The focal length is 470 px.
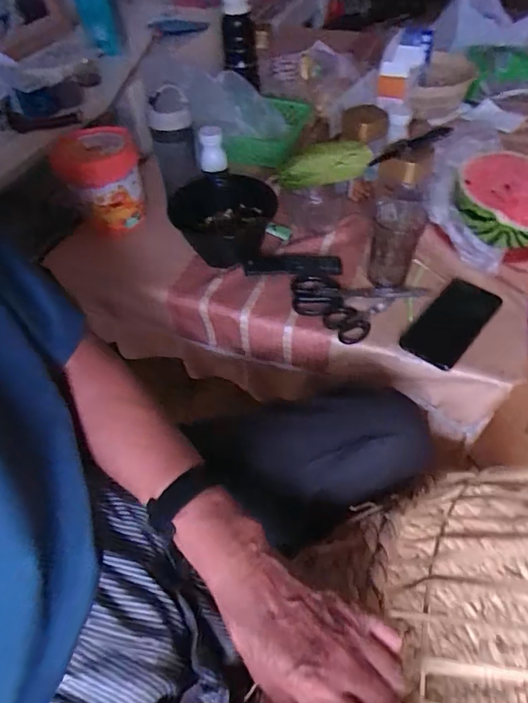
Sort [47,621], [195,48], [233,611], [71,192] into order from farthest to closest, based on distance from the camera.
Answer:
[195,48] > [71,192] > [233,611] > [47,621]

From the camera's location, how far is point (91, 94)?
0.926 meters

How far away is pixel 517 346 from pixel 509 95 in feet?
2.256

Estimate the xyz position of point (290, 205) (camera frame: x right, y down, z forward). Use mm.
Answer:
(45, -243, 784)

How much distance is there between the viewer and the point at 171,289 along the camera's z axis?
2.373 feet

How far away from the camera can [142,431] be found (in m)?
0.400

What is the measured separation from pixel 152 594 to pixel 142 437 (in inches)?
5.25

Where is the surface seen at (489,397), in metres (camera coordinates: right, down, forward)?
(0.291, 0.060, 0.610)

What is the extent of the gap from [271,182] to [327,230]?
118mm

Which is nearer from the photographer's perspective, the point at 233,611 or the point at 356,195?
the point at 233,611

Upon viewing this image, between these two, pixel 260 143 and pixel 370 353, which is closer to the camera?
pixel 370 353

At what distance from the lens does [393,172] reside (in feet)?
2.196

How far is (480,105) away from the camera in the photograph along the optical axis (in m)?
1.017

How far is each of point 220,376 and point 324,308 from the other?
9.69 inches

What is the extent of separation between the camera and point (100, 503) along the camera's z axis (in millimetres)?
420

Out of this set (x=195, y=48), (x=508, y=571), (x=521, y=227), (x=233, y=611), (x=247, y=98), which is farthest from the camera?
(x=195, y=48)

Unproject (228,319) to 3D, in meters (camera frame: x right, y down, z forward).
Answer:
(-0.052, -0.047, 0.692)

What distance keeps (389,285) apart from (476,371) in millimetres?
177

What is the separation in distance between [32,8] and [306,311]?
1058 mm

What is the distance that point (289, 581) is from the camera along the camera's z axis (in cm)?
35.8

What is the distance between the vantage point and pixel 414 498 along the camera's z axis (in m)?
0.476

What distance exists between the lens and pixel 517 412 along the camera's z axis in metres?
1.092
